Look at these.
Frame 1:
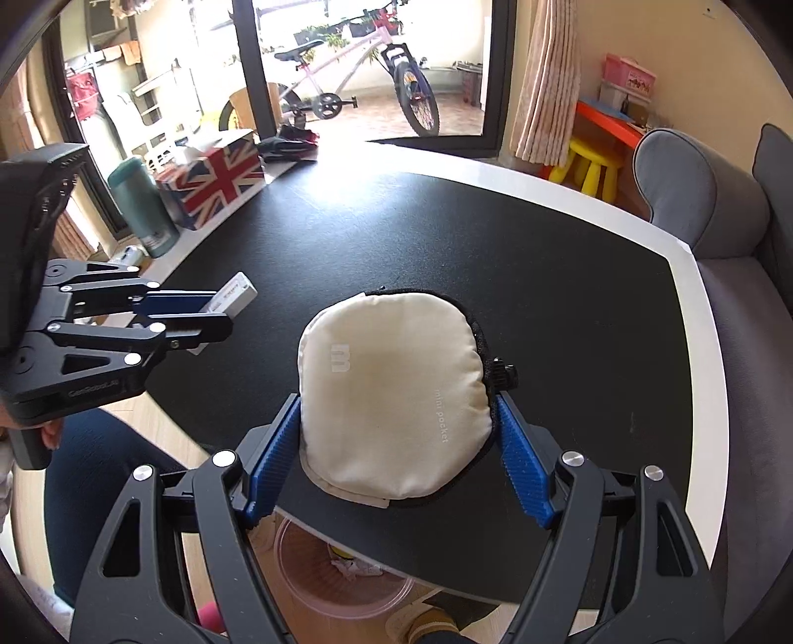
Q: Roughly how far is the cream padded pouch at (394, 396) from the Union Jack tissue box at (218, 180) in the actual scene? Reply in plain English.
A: Between the cream padded pouch at (394, 396) and the Union Jack tissue box at (218, 180), the distance is 45 cm.
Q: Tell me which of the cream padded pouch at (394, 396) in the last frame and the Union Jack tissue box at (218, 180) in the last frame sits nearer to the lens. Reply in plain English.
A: Of the cream padded pouch at (394, 396) in the last frame and the Union Jack tissue box at (218, 180) in the last frame, nearest the camera position is the cream padded pouch.
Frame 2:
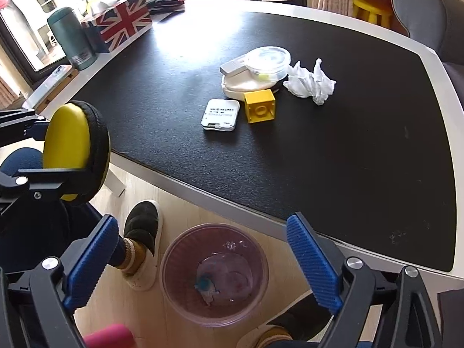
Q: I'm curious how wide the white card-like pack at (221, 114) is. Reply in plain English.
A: The white card-like pack at (221, 114) is roughly 4 cm across.
